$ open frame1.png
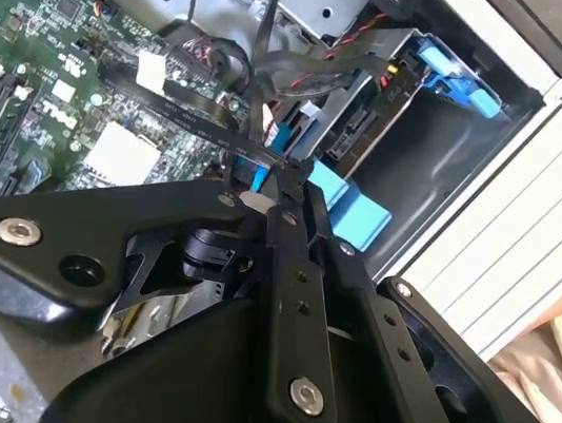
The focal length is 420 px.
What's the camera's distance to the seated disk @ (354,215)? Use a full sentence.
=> In this image, the depth of the seated disk @ (354,215) is roughly 0.215 meters.
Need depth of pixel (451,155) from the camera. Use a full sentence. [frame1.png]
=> The distance from the camera to pixel (451,155) is 0.234 meters.
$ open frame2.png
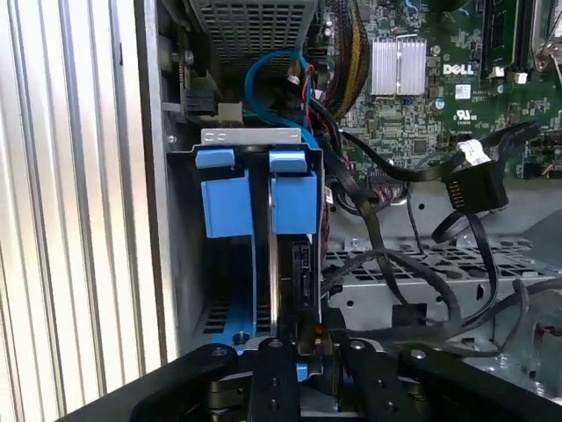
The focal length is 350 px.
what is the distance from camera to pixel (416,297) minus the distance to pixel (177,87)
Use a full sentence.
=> Measured from the camera, pixel (416,297) sits behind pixel (177,87) by 0.067 meters.
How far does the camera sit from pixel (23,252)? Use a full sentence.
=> Seen from the camera, pixel (23,252) lies at a depth of 0.313 meters.
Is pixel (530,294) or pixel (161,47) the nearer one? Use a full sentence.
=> Between pixel (530,294) and pixel (161,47), the one more in the foreground is pixel (161,47).
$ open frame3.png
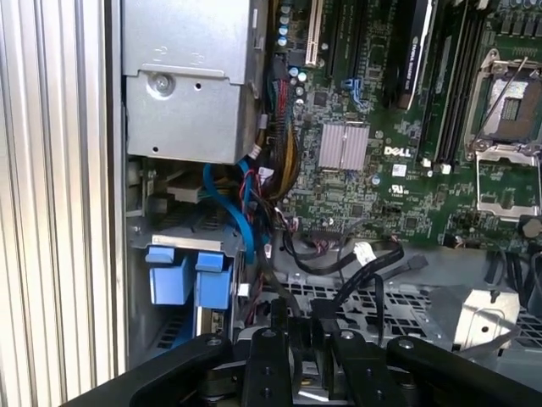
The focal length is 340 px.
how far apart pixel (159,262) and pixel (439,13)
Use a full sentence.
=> The direct distance between pixel (159,262) and pixel (439,13) works out to 0.307 meters.
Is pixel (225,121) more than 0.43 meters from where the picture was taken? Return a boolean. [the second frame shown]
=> false
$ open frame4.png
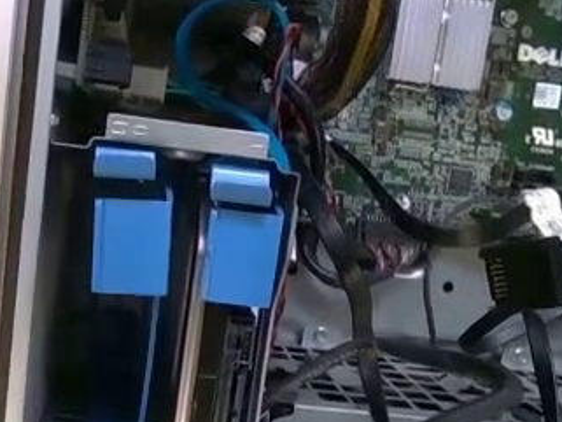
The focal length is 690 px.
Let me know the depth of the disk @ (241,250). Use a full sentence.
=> Looking through the camera, the disk @ (241,250) is about 0.191 meters away.
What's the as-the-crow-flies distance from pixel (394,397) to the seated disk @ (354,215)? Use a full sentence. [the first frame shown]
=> The Euclidean distance from pixel (394,397) to the seated disk @ (354,215) measures 0.148 meters.
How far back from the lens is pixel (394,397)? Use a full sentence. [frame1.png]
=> The camera depth at pixel (394,397) is 0.072 meters.
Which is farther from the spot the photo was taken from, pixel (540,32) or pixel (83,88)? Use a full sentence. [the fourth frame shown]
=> Between pixel (540,32) and pixel (83,88), the object deeper in the scene is pixel (540,32).
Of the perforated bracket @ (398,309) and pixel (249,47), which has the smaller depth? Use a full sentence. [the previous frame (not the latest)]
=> Depth-wise, of the perforated bracket @ (398,309) and pixel (249,47), the nearer is pixel (249,47).
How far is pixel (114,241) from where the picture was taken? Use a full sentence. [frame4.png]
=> The camera depth at pixel (114,241) is 0.185 meters.
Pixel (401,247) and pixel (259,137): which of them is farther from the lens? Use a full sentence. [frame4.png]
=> Of pixel (401,247) and pixel (259,137), the one farther from the camera is pixel (401,247).
